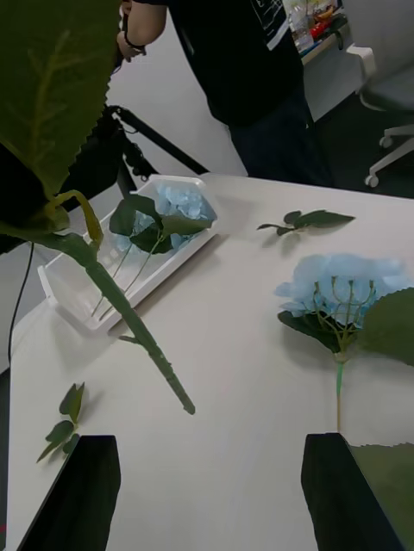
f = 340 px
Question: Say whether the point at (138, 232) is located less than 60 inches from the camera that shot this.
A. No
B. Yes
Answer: B

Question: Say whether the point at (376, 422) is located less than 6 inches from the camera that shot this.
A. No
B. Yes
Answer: A

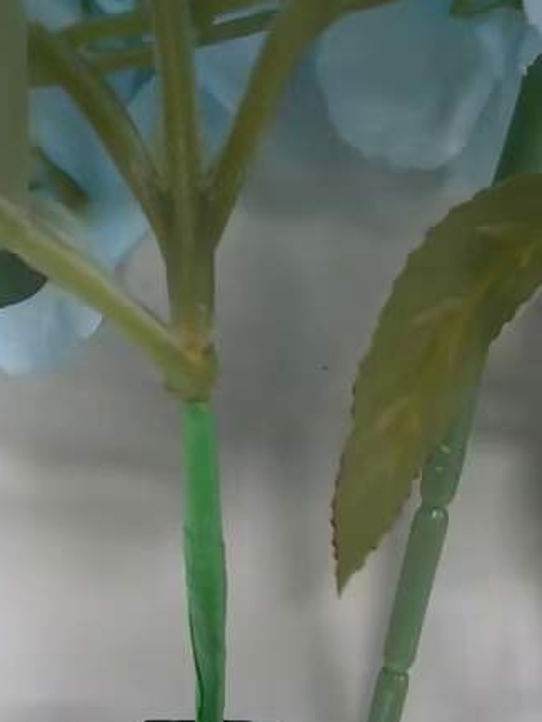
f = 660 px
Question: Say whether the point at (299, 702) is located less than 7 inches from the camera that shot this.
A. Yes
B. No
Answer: A

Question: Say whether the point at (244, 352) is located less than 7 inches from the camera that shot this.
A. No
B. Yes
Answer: B

